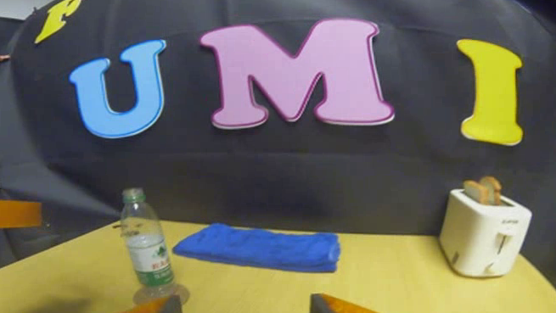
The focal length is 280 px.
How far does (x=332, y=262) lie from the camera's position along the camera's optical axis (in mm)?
451

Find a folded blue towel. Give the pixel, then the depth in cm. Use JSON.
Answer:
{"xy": [258, 247], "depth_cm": 52.7}

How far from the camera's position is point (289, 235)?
1.899ft

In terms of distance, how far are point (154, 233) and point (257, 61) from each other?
432 mm

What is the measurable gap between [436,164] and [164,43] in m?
0.689

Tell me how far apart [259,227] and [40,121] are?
2.824 ft

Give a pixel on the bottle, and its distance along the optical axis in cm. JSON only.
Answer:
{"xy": [146, 247], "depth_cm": 32.9}

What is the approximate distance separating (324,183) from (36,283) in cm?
68.9

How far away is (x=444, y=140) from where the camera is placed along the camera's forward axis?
0.504 m

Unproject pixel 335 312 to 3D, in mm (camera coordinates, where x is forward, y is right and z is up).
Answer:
(114, 32, -88)

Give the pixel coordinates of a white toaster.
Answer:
(483,230)

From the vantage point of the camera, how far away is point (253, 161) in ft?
1.969

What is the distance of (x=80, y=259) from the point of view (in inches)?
18.38

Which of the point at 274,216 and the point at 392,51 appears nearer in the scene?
the point at 392,51

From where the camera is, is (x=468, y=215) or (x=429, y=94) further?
(x=429, y=94)

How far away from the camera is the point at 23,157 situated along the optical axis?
2.149 feet

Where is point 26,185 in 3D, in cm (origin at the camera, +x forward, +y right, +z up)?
(65.2, -88.4, -6.4)

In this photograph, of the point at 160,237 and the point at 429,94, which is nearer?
the point at 160,237

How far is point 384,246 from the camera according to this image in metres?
0.544

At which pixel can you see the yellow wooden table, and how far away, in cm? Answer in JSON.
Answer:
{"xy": [419, 298], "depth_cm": 34.2}

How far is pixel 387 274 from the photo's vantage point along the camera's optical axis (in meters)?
0.429
